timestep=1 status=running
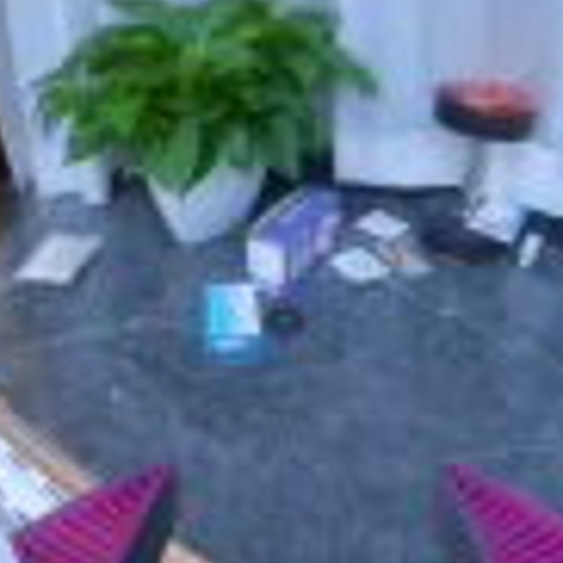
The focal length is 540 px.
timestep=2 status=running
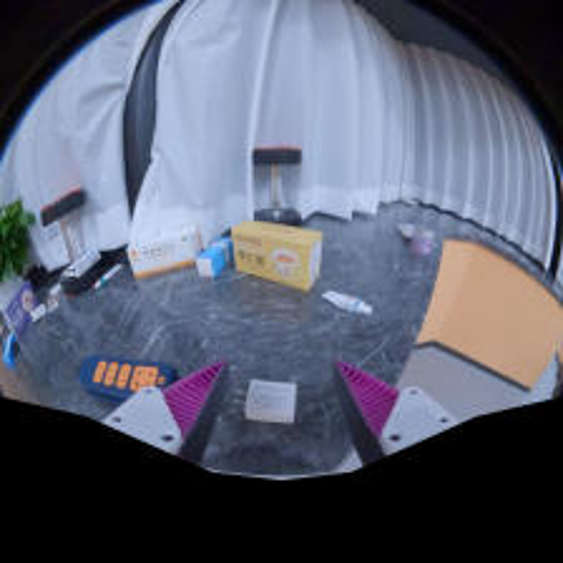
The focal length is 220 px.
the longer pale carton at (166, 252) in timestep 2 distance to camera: 18.7 in
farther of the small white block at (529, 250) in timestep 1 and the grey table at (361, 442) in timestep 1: the small white block
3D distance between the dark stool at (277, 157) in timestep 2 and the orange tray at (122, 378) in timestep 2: 23.7 in
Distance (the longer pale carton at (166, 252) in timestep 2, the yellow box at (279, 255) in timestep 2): 11.1 in
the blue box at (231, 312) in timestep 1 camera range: 28.3 in
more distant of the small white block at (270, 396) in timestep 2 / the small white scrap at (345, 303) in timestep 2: the small white scrap
